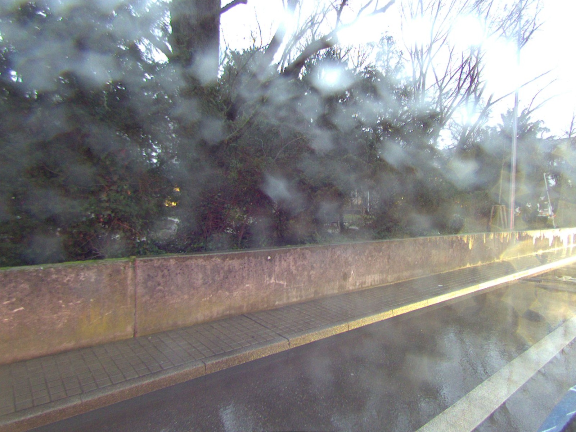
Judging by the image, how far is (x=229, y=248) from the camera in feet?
20.8

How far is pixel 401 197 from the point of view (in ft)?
30.8

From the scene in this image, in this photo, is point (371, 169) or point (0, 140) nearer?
point (0, 140)

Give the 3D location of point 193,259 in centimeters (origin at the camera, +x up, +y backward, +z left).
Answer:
(-76, -653, 172)

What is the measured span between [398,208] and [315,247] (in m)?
3.28

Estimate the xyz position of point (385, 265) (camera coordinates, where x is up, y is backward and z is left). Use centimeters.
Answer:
(-90, -672, -183)

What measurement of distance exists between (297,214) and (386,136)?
4877 millimetres

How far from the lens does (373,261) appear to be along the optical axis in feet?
21.3

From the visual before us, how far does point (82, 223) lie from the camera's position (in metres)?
5.39

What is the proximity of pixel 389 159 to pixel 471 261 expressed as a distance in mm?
3325

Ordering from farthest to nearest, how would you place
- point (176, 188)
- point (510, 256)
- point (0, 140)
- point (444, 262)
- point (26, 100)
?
point (510, 256)
point (444, 262)
point (176, 188)
point (0, 140)
point (26, 100)

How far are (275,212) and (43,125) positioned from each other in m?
4.14

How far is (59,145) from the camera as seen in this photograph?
5133 mm

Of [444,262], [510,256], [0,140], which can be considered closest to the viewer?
[0,140]

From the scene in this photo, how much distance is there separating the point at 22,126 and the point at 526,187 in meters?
20.9

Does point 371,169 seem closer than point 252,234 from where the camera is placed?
No

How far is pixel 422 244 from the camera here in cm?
755

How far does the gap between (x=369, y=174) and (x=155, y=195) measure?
5.09 meters

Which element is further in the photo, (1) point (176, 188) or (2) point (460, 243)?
(2) point (460, 243)

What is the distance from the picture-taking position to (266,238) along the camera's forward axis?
704cm

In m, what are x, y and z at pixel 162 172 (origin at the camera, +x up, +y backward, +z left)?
(0.75, -6.42, 2.24)

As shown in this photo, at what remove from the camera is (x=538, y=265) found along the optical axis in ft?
31.6

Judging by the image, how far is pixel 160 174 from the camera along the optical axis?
5792mm
